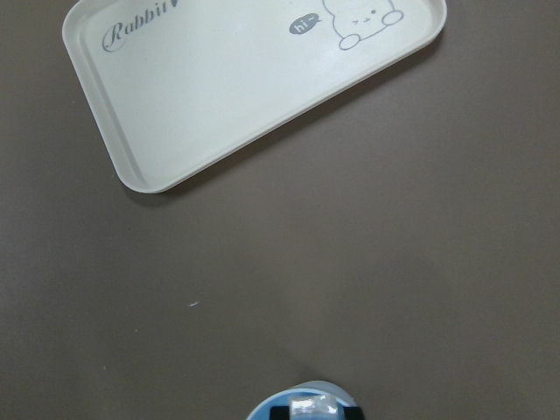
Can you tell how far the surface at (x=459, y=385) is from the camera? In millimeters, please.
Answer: approximately 274 millimeters
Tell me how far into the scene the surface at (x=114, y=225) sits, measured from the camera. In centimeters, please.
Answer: approximately 34.8 centimeters
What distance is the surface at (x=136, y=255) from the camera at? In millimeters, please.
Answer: approximately 338 millimeters
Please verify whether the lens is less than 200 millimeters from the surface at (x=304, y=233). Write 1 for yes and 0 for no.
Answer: 0
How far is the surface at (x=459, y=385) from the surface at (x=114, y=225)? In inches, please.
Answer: approximately 11.6 inches
